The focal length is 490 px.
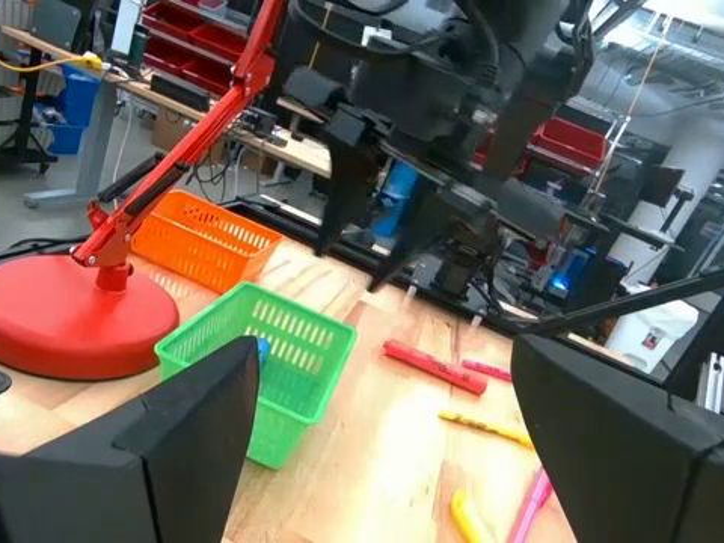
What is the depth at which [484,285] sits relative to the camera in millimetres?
828

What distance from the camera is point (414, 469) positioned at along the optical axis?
15.26 inches

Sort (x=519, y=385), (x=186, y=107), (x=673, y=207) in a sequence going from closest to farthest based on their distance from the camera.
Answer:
(x=519, y=385) < (x=186, y=107) < (x=673, y=207)

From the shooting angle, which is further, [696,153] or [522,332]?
[696,153]

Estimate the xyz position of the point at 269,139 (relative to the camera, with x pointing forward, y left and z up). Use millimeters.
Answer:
(2125, 407, 576)

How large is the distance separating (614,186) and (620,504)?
5138 mm

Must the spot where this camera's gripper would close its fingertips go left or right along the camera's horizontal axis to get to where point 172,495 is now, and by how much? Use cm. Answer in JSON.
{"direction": "left", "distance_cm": 3.2}

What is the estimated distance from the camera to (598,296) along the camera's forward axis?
13.302 ft

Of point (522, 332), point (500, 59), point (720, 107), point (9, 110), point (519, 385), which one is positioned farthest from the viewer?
point (720, 107)

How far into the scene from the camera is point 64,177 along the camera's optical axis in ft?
10.083

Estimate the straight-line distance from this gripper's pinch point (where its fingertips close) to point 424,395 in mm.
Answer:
408

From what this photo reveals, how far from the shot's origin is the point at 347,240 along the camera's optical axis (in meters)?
0.849

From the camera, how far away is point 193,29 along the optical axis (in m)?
2.396

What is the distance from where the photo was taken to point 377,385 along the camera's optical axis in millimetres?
482

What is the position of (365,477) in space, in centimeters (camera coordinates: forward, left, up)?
(35.7, -0.2, -15.2)

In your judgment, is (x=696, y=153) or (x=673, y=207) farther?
(x=696, y=153)

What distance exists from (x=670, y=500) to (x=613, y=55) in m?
5.441

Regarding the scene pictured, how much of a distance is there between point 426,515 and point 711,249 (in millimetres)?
5028

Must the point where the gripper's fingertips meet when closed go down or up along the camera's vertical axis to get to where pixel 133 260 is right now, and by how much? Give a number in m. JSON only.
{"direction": "up", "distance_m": 0.032}

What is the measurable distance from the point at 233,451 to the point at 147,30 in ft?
9.928

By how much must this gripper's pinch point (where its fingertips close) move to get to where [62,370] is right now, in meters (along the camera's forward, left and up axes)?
(0.213, 0.210, -0.047)

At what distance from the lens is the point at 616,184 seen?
15.041 feet

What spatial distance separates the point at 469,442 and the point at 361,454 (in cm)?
12.6

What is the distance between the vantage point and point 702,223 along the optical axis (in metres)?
4.383

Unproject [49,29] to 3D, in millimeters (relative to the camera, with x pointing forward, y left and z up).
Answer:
(2340, 1541, 1191)

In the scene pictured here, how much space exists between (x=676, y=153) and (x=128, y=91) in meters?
4.520

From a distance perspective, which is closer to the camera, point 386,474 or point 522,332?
point 386,474
